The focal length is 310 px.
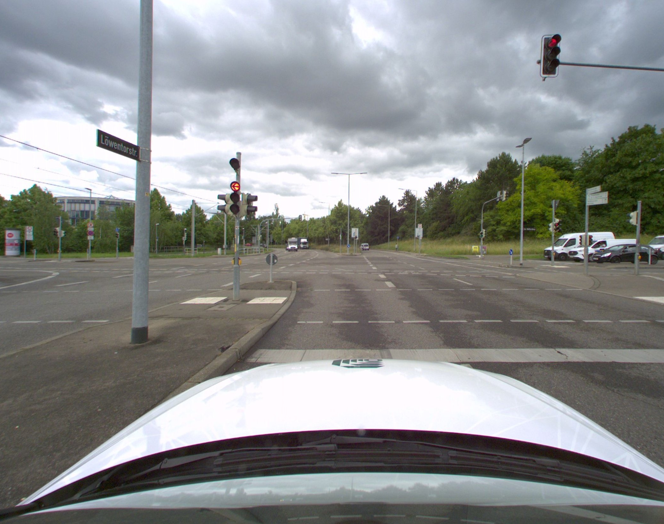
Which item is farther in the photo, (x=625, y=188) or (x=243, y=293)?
(x=625, y=188)

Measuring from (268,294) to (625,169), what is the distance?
54.8 m

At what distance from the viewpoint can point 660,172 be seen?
38072mm

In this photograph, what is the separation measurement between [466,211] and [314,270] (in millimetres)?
51488

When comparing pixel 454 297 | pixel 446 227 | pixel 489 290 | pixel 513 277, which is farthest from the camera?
pixel 446 227

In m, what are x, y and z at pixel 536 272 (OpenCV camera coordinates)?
(10.23, 0.53, 14.75)

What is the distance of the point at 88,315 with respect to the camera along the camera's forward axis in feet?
24.0

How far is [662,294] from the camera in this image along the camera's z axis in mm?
8169

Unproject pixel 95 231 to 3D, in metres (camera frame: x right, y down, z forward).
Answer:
(-34.46, -4.58, 47.70)

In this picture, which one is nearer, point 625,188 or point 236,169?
point 236,169

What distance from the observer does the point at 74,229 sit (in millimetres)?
60447

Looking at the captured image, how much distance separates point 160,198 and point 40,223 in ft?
67.6

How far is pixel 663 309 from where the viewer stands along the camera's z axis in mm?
6435

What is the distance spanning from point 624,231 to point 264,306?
52587mm

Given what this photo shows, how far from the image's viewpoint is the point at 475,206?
169 ft

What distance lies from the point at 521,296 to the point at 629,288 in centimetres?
423

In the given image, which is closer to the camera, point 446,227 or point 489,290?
point 489,290

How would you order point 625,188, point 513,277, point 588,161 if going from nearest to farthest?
point 513,277 → point 625,188 → point 588,161

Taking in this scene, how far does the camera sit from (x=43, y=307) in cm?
832

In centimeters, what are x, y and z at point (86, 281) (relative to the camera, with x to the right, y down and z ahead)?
(-1069, 81, 1442)

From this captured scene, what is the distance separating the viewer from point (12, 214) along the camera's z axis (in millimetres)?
55234

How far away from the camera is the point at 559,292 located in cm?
878

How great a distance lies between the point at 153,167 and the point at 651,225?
57346 millimetres
